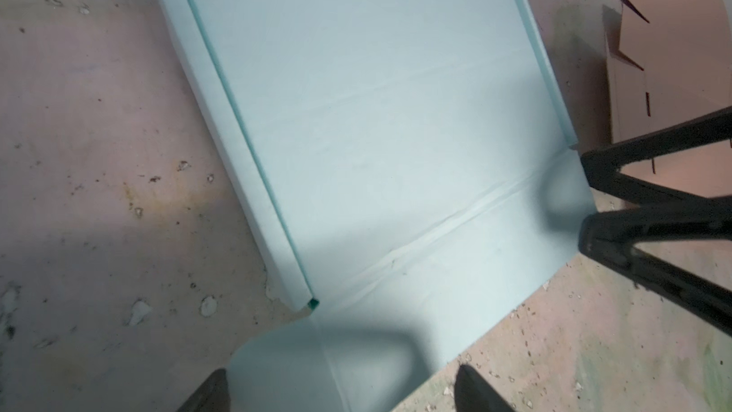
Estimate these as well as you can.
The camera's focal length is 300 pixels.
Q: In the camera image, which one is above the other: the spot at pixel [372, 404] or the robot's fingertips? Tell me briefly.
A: The robot's fingertips appear above the spot at pixel [372, 404] in the camera image.
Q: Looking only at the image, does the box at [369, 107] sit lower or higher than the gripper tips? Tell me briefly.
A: In the image, the box at [369, 107] appears higher than the gripper tips.
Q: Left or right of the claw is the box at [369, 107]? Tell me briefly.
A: Right, no doubt.
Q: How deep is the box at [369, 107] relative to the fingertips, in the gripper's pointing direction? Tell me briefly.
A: Still 1.9 in.
